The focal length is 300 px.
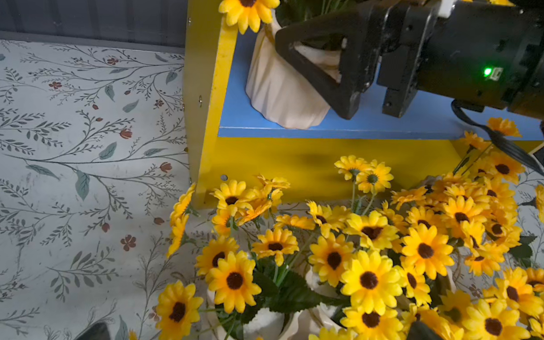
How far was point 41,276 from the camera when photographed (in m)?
0.28

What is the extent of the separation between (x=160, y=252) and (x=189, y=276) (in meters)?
0.04

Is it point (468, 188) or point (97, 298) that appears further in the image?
point (468, 188)

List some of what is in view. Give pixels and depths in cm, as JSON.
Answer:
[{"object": "white sunflower pot", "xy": [273, 93], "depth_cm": 26.7}]

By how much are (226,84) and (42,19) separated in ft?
1.47

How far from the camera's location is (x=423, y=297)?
25.0cm

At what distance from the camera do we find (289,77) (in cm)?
25.1

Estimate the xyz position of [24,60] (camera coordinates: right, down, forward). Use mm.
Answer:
(-364, -151, 420)

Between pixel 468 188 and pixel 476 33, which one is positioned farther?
pixel 468 188

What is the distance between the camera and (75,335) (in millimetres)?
269

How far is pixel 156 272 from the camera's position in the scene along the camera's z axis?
32.0cm

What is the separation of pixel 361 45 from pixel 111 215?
1.016ft

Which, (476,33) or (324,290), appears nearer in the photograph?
(476,33)

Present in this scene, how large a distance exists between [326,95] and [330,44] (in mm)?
40

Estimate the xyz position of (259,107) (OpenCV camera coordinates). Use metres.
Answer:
(-0.013, -0.056, 0.287)

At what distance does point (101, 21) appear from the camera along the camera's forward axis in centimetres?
49.7

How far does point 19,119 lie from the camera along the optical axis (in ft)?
1.21

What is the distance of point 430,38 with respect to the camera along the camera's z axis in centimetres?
19.3
